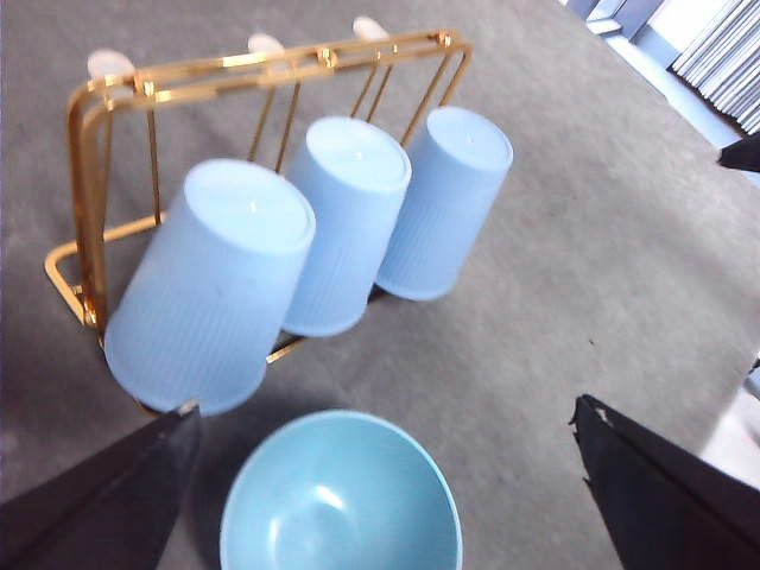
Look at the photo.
The bowl at (339, 492) sits 213 millimetres from the gripper's fingertips.
